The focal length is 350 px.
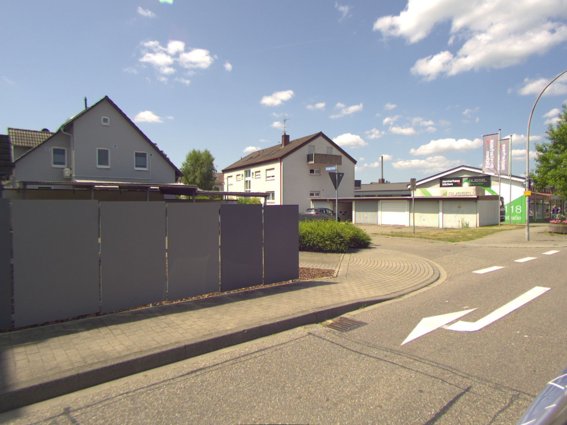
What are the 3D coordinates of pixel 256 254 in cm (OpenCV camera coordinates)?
(-47, 72, 620)

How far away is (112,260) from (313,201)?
1343 inches

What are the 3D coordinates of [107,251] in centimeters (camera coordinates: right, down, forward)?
(-230, 50, 457)

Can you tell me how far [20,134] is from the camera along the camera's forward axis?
84.2 ft

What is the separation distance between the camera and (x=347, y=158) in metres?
46.1

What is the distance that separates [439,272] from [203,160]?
63.2m

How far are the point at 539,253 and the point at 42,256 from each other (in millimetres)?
14167

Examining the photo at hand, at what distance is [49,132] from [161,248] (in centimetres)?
2847

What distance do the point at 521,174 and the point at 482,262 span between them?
32.7 m

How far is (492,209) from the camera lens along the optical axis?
28085 mm

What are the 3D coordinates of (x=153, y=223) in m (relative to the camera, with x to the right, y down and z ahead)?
(-1.85, 0.15, 4.97)

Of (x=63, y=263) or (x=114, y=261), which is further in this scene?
(x=114, y=261)

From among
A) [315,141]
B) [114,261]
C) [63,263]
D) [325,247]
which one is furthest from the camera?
[315,141]

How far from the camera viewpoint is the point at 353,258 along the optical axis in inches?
415

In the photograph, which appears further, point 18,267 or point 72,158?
point 72,158

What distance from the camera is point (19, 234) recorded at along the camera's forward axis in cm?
395

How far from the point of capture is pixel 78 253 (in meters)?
4.35

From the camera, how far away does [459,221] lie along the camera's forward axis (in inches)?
1082

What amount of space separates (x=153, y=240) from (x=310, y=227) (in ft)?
26.4

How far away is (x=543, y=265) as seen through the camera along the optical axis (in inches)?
375

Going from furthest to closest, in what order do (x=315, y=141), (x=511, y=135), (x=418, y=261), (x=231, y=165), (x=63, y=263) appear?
(x=231, y=165) → (x=315, y=141) → (x=511, y=135) → (x=418, y=261) → (x=63, y=263)

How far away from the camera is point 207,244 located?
5.55 m
